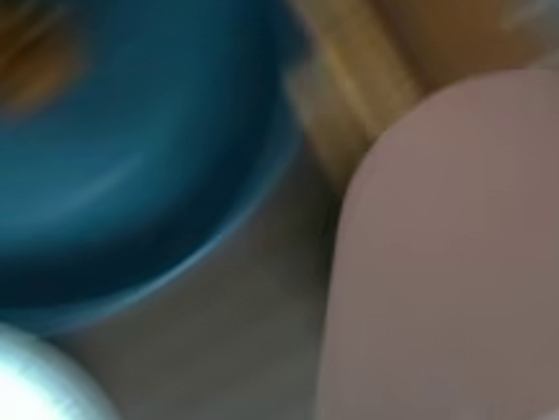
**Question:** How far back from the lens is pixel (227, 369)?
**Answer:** In camera coordinates, pixel (227, 369) has a depth of 323 millimeters.

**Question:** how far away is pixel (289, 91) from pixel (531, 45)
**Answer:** Between pixel (531, 45) and pixel (289, 91), the distance is 147 millimeters.

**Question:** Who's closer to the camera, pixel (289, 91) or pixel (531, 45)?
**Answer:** Between pixel (531, 45) and pixel (289, 91), the nearer to the camera turns out to be pixel (289, 91).

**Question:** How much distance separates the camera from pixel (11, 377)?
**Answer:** The distance between the lens and pixel (11, 377) is 263 millimeters.

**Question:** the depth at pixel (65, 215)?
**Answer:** Pixel (65, 215) is at a depth of 315 millimeters.

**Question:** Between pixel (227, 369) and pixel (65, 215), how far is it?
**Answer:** The real-world distance between pixel (65, 215) and pixel (227, 369) is approximately 85 millimeters.

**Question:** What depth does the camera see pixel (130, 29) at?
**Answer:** Pixel (130, 29) sits 330 millimeters from the camera.

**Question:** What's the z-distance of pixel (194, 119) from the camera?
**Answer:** In camera coordinates, pixel (194, 119) has a depth of 325 millimeters.

